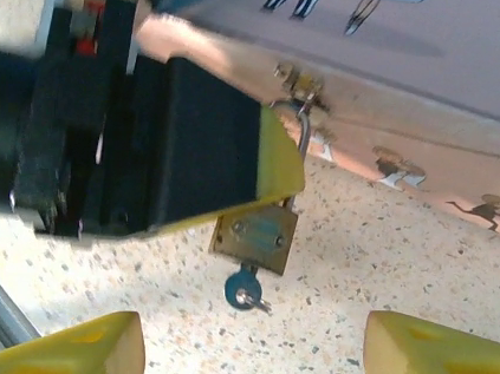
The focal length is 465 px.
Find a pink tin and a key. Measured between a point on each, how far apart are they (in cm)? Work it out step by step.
Pink tin: at (482, 54), depth: about 16.8 cm
Key: at (243, 296), depth: about 17.2 cm
Offset in the image plane: about 12.4 cm
Depth offset = 17.2 - 16.8 = 0.4 cm
Straight-line distance = sqrt(offset in the image plane^2 + depth offset^2) = sqrt(12.4^2 + 0.4^2) = 12.4 cm
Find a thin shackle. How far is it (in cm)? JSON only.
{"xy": [307, 125], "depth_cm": 19.8}
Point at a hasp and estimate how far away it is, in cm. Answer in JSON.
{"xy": [298, 88], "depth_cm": 19.8}
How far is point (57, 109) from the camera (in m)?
0.118
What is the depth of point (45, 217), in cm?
11.6
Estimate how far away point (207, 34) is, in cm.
20.4
